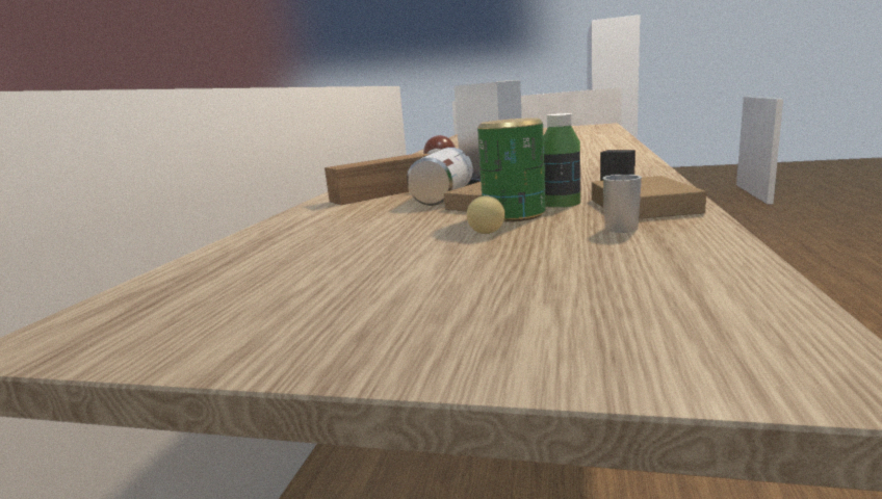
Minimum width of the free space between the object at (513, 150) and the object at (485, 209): 2.6 cm
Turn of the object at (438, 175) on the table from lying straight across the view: 73 degrees
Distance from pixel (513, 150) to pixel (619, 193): 12.5 cm
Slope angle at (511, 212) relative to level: 90 degrees
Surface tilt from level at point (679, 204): 90 degrees
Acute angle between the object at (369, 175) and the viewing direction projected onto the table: 57 degrees
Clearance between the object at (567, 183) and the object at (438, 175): 11.6 cm
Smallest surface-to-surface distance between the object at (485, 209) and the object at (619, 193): 10.0 cm
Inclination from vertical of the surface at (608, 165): 0 degrees
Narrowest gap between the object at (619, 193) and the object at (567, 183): 10.2 cm
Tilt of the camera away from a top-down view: 74 degrees
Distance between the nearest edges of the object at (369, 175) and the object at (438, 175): 2.6 cm
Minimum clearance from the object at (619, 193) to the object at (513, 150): 8.1 cm
